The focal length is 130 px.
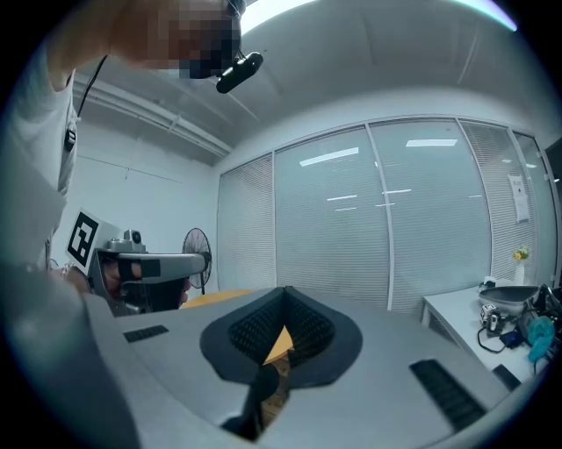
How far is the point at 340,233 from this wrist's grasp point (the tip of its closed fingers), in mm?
1128

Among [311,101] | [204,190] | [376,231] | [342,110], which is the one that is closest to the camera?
[376,231]

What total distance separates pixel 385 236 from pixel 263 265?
4.059ft

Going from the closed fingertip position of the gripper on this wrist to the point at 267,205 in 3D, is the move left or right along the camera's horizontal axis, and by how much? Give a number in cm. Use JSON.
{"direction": "left", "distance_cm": 17.0}

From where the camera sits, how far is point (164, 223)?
1459 mm

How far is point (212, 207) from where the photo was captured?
2106 mm

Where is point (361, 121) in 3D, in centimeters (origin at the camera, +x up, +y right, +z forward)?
(103.1, 79.1, 103.1)

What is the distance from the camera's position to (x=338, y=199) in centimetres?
114.0

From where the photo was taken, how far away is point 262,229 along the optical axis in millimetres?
1517

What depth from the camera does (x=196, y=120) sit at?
1704 millimetres

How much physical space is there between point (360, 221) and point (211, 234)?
208.6 centimetres

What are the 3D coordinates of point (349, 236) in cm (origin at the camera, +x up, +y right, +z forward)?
(-11.0, 57.5, 106.9)

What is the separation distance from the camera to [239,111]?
1888 mm

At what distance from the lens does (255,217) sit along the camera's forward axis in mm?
1580

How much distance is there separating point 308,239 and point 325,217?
0.27 meters

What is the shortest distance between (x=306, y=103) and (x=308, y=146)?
71.6 cm

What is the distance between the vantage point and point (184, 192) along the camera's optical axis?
1.74 m

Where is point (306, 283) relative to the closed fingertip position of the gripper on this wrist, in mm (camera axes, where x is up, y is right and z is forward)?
(-529, 240, 1105)

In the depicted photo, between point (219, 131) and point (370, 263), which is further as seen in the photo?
point (219, 131)

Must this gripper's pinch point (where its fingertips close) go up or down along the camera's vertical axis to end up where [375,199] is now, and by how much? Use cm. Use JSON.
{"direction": "up", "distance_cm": 25.6}

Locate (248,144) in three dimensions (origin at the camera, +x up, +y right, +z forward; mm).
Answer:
(1192, -507, 1794)

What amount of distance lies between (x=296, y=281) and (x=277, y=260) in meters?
0.30

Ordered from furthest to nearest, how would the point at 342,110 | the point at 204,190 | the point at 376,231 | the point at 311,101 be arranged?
the point at 204,190, the point at 311,101, the point at 342,110, the point at 376,231

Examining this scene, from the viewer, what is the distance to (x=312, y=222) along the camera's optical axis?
1245 mm

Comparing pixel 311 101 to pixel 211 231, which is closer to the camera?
pixel 311 101

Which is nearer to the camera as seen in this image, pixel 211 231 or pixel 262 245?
pixel 262 245

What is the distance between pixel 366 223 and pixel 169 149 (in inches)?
107.79
